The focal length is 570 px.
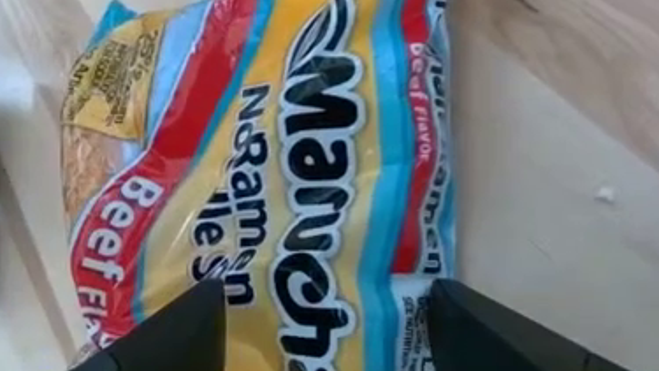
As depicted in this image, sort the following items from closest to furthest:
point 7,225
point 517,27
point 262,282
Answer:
point 262,282 < point 517,27 < point 7,225

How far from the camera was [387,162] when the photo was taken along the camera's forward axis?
0.360 feet

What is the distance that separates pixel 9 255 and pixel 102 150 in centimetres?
14.8

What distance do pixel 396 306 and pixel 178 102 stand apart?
72 mm

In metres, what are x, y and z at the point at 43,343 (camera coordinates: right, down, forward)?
(-0.121, 0.067, 0.226)

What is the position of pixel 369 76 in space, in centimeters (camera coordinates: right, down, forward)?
(0.8, -2.2, 11.4)

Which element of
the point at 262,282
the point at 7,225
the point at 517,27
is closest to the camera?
the point at 262,282

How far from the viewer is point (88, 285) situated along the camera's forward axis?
0.436 feet

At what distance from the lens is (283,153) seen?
4.61 inches

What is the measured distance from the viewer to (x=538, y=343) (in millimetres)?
78

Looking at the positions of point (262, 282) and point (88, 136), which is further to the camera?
point (88, 136)

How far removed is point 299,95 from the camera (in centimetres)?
11.9

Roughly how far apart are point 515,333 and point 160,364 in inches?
1.93

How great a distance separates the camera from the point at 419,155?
110mm

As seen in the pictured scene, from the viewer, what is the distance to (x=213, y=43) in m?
0.136

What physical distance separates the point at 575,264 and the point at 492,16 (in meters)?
0.058

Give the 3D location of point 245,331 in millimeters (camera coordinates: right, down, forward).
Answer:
(-17, 29, 109)

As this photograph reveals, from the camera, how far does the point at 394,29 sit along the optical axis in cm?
11.6

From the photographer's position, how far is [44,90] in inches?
9.83

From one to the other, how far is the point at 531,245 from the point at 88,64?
0.406 ft

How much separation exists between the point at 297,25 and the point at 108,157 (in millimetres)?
60

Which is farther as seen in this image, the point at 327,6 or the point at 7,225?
the point at 7,225

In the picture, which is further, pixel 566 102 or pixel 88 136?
pixel 88 136
